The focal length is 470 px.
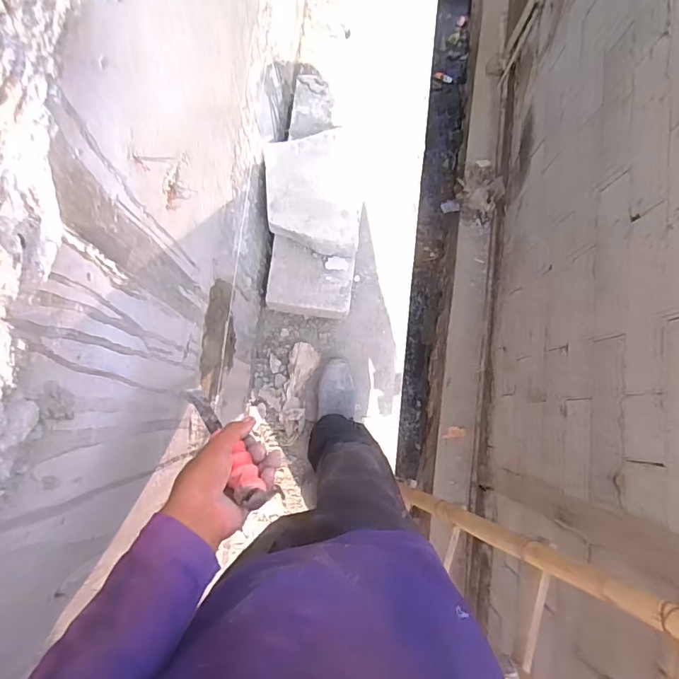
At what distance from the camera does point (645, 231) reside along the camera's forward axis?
1.46m

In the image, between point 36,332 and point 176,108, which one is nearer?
point 36,332

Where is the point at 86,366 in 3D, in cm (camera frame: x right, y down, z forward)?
(-22.5, 2.4, 41.8)

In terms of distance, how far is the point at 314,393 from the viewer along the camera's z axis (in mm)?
1219

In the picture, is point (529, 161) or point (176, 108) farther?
point (529, 161)

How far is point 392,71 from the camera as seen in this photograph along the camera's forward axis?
4.592 ft

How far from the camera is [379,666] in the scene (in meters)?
0.35

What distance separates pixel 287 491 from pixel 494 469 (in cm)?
165.0

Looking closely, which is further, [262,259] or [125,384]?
[262,259]

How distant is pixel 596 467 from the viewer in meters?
1.60

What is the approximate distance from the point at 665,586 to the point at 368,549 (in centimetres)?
114.1

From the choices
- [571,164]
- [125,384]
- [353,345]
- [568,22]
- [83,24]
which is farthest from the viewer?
[568,22]

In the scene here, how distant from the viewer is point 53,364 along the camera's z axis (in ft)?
1.21

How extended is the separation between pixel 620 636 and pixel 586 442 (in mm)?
592

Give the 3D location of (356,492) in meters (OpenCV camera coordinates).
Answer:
(0.023, 0.211, 0.647)

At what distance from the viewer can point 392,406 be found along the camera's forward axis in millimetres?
1270

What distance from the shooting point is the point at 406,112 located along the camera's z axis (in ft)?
4.58

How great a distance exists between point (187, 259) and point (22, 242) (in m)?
0.33

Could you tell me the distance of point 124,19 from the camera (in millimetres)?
415

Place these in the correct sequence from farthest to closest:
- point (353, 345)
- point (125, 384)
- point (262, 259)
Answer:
point (353, 345) → point (262, 259) → point (125, 384)

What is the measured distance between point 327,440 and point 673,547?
93.7 centimetres

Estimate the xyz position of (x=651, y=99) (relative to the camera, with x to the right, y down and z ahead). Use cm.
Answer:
(99.2, -76.3, 149.0)

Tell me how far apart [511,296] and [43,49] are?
8.269ft
